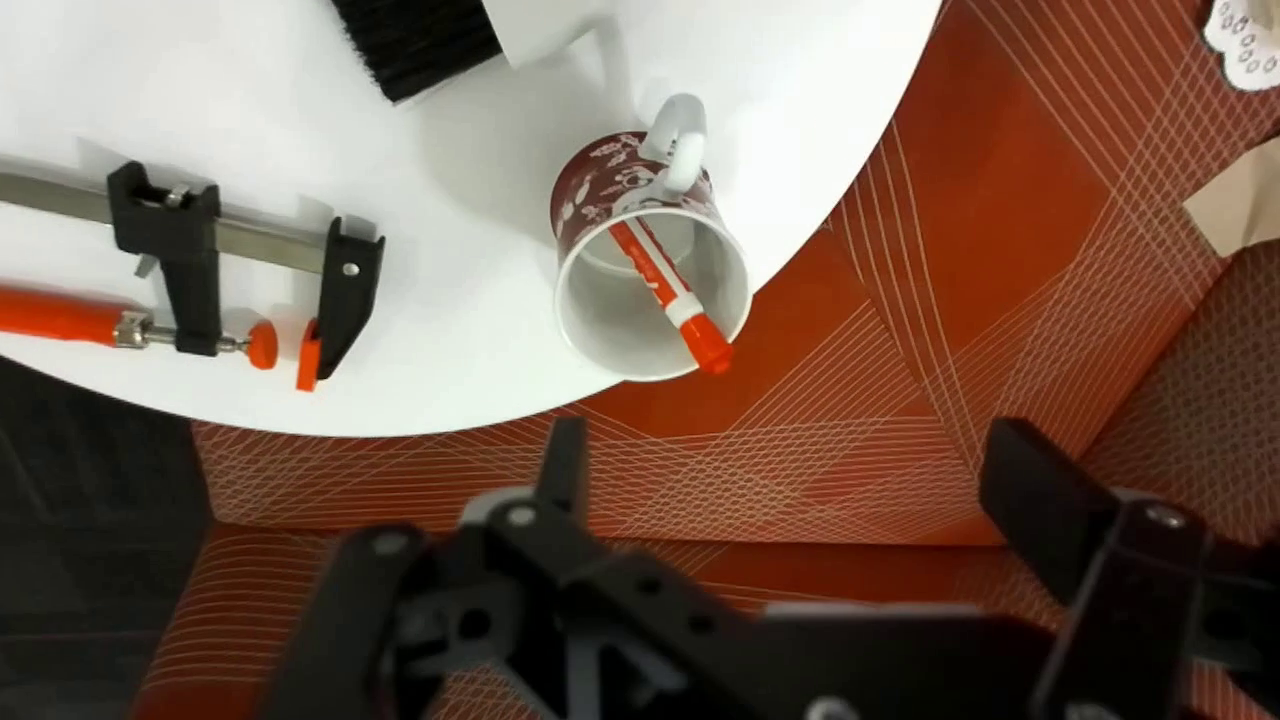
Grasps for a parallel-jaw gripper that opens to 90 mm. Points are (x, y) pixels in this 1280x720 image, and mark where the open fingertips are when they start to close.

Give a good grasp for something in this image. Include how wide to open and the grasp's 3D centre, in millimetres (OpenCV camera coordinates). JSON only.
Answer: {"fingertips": [[300, 287], [392, 313]], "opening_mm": 50, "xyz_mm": [-169, -35, 415]}

